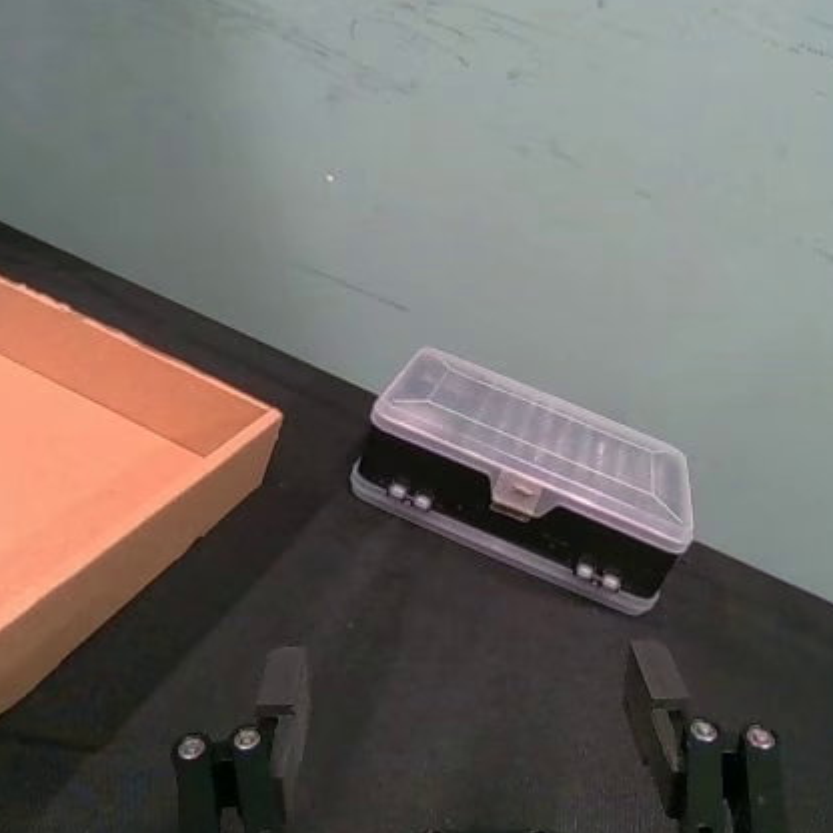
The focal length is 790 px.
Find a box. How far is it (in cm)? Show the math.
Pixel: (533, 473)
Edge pixels: (371, 413), (688, 547)
Span in pixels = sqrt((688 - 371)^2 + (547 - 413)^2) = 344 px
Physical span: about 15.1 cm
Depth = focal length * physical span / span in pixels = 790 * 15.1 / 344 = 34.7 cm
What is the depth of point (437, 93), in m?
0.655
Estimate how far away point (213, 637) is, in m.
0.276
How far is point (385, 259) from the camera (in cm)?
72.2
